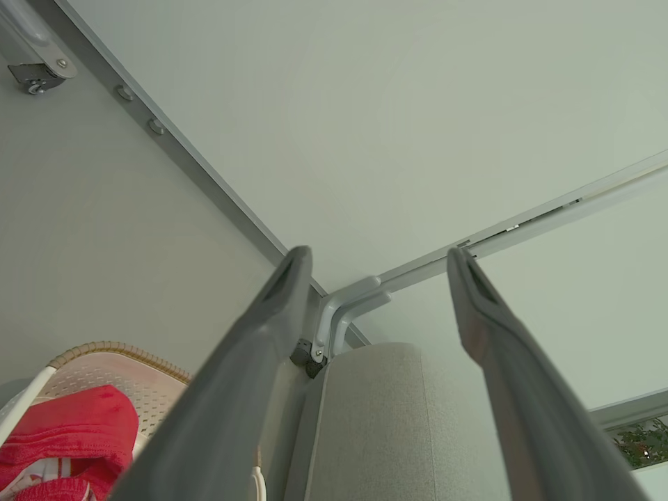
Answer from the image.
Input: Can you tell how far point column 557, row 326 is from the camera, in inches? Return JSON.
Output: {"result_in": 39.9}
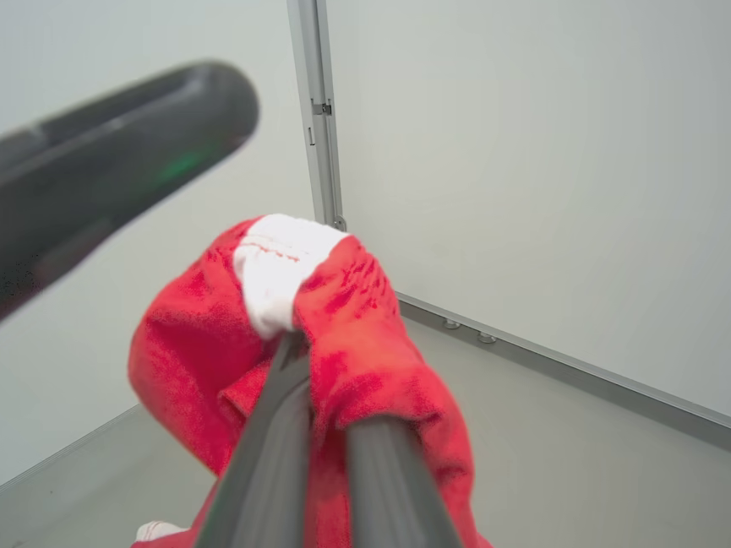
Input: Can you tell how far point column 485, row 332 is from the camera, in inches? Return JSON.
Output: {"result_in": 36.1}
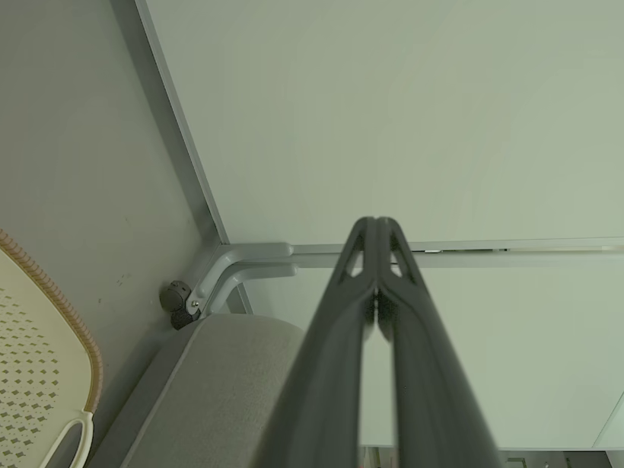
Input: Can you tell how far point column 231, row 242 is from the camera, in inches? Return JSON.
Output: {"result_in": 40.0}
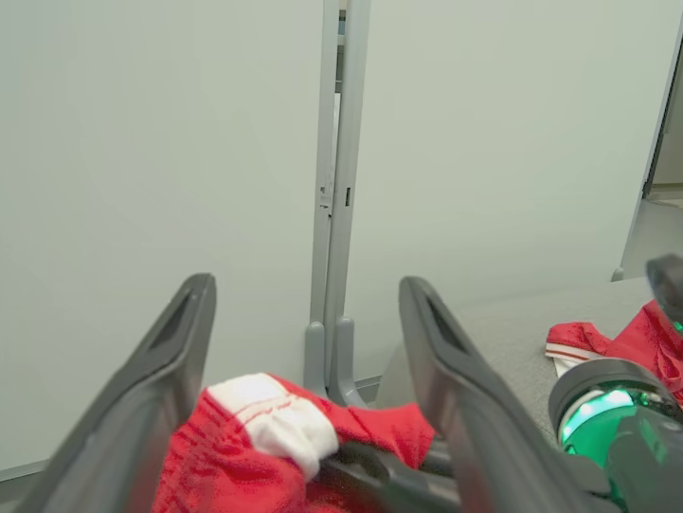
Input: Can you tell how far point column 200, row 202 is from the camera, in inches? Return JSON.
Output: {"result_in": 30.2}
